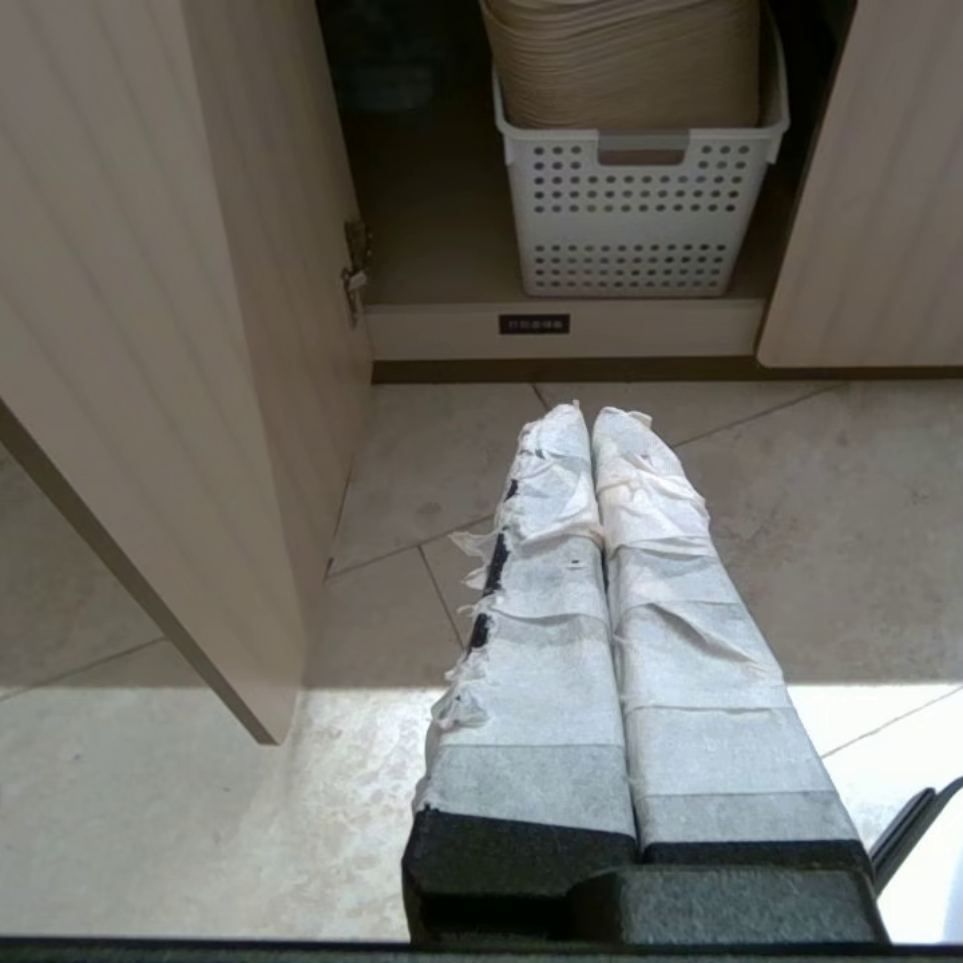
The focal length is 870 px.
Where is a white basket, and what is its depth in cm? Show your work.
Location: (630, 229)
Endpoints: (512, 196), (775, 154)
Size in pixels = √((775 − 512)² + (196 − 154)²) = 266 px
Real size ≈ 24.4 cm
Distance = focal length × real size ÷ size in pixels = 870 × 24.4 ÷ 266 = 79.8 cm
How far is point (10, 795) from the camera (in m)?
0.735
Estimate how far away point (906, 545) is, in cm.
84.4
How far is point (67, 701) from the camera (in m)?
0.781
